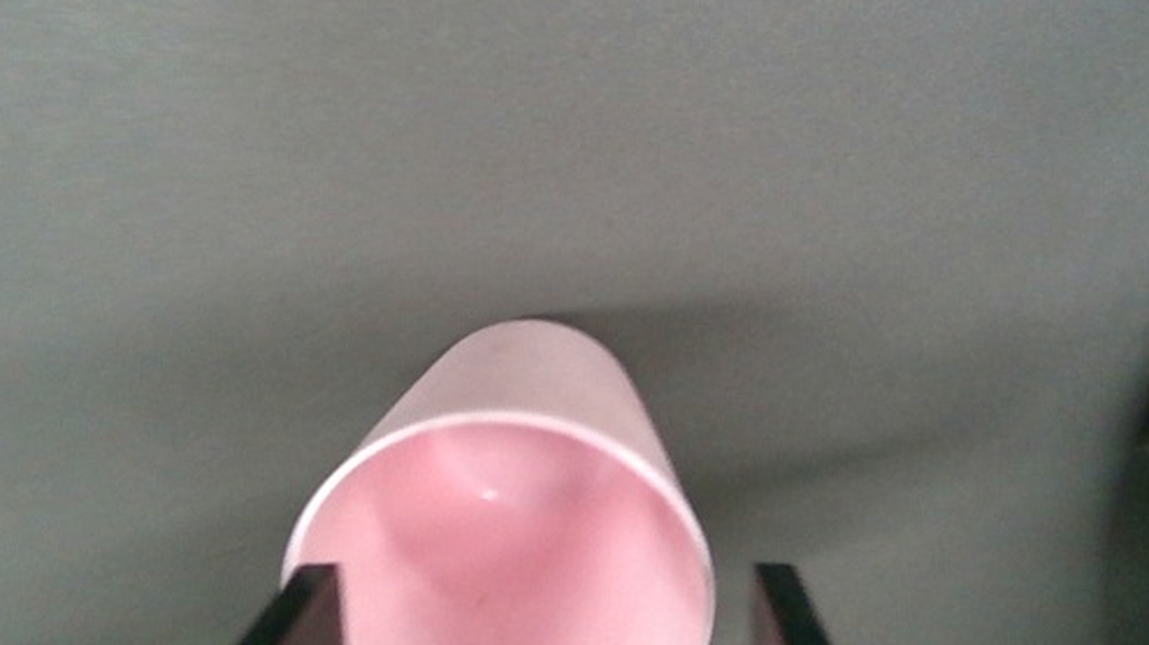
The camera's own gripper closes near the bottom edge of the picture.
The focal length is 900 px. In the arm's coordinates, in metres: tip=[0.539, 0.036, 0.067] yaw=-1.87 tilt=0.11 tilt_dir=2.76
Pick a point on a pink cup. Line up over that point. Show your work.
Pink cup: pixel (511, 530)
Going straight down, the gripper lands at: (545, 453)
Gap right in the picture: about -0.009 m
Gap up in the picture: about -0.018 m
Picture right, in the arm's axes = (cos(yaw), sin(yaw)) = (cos(-1.87), sin(-1.87)) = (-0.295, -0.956)
Picture up, in the arm's axes = (-sin(yaw), cos(yaw)) = (0.956, -0.295)
Move = gap right * picture right + gap up * picture up = -0.009 * (-0.295, -0.956) + (-0.018) * (0.956, -0.295) = (-0.015, 0.014) m
Goal = tip + move = (0.539, 0.036) + (-0.015, 0.014) = (0.524, 0.050) m
Distance to move = sqrt((-0.015)^2 + 0.014^2) = 0.021 m
Lined up to begin with (within 0.02 m)? 0.021 >= 0.02, so no
